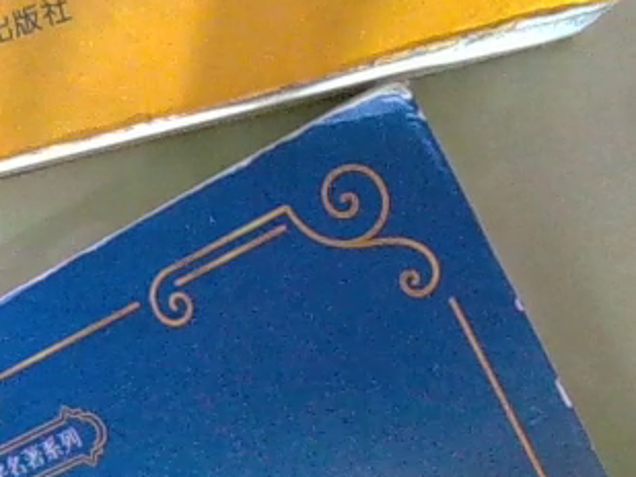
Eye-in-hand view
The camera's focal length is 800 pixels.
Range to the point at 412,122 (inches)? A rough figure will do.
It's roughly 3 in from the lens.
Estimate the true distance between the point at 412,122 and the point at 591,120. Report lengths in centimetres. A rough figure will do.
2 cm
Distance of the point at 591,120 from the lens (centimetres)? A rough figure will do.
Looks like 9 cm.
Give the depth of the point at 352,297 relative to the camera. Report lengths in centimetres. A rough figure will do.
It's roughly 9 cm from the lens.
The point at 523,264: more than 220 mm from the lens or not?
no
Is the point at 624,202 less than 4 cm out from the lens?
no
